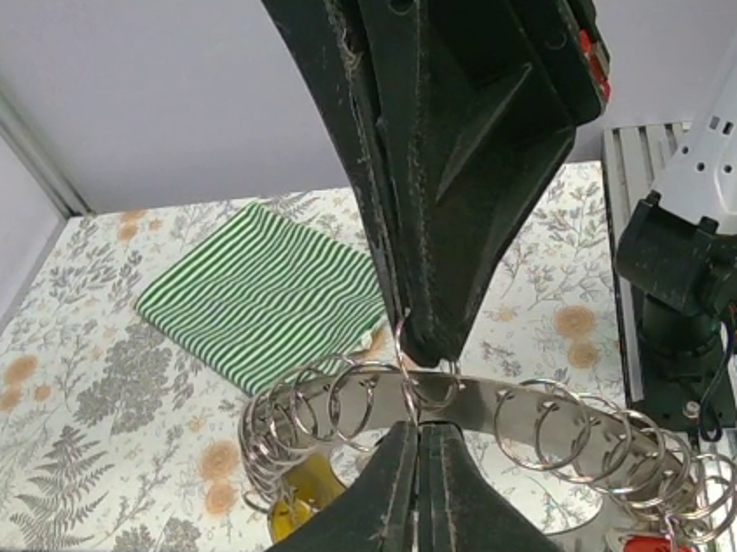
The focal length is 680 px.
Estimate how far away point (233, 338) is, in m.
0.71
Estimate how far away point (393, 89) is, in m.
0.15
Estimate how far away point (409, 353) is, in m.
0.16
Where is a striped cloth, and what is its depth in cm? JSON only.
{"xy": [271, 296], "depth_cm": 73.1}
